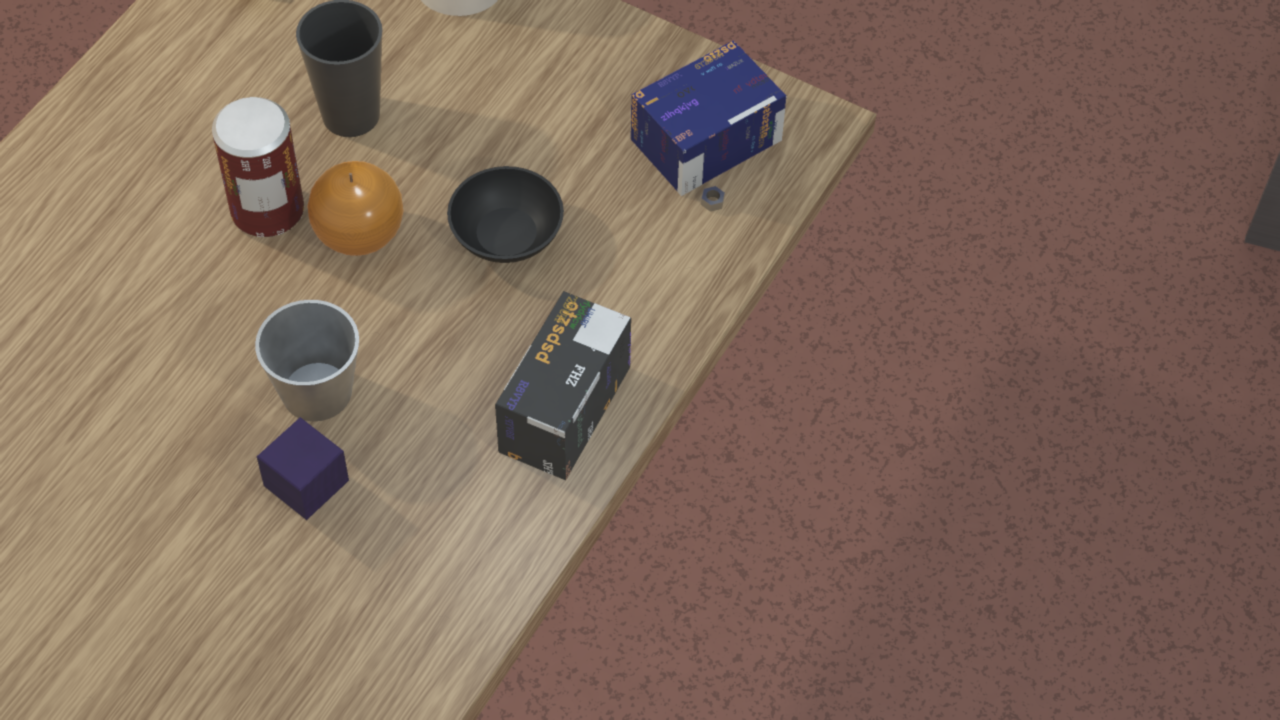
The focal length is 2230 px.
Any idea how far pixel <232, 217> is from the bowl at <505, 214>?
0.24 meters
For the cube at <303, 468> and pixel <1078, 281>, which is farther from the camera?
pixel <1078, 281>
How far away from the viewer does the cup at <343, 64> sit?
1.95 meters
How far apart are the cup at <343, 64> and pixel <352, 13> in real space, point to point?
0.07 meters
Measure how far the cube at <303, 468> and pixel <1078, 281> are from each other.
1.60 meters
